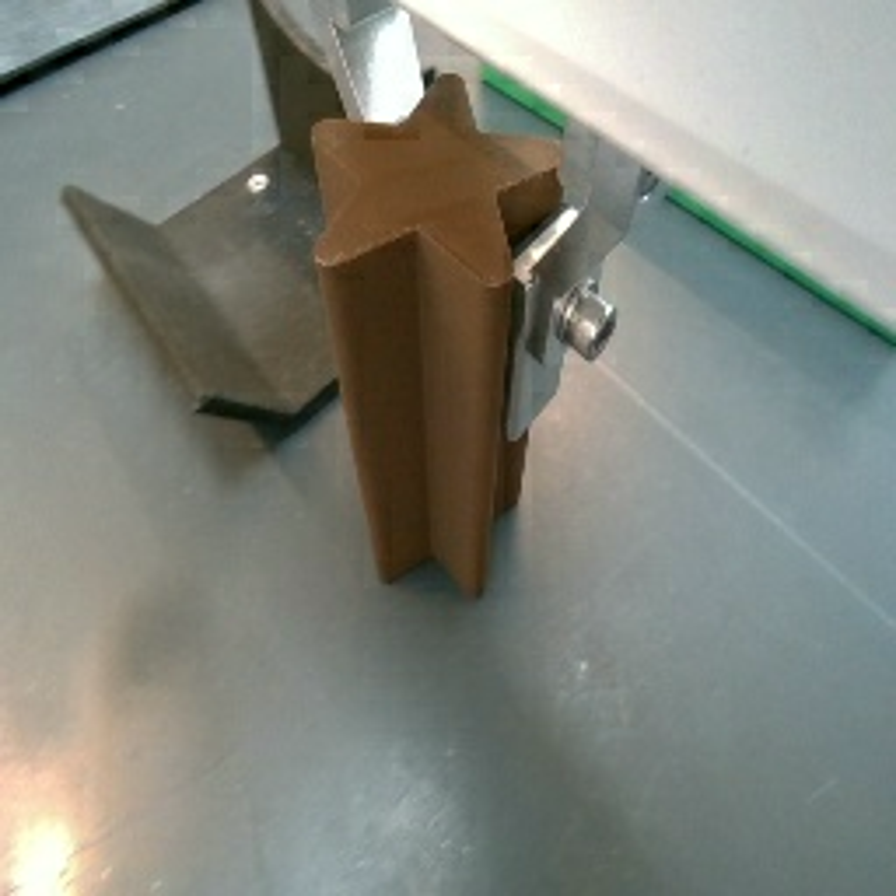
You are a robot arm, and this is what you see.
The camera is 6.5 in above the table.
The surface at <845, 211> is 4.9 in above the table.
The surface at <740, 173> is 4.9 in above the table.
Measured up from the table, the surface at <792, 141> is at 5.0 in.
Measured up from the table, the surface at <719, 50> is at 5.2 in.
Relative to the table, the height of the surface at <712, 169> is 4.8 in.
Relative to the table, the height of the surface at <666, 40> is 5.1 in.
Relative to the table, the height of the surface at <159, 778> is 0.0 in.
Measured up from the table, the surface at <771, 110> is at 5.1 in.
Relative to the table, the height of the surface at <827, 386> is 0.0 in.
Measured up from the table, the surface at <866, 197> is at 5.0 in.
